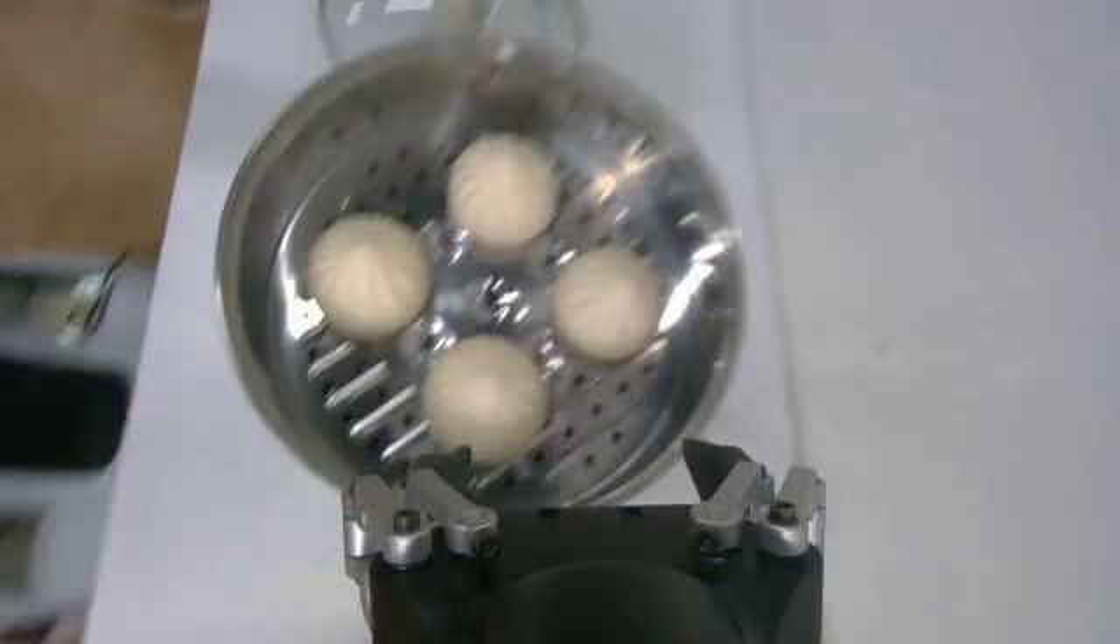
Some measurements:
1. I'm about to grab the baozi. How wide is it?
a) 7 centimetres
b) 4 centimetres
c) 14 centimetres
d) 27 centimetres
a) 7 centimetres
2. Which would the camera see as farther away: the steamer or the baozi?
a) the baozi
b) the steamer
a) the baozi
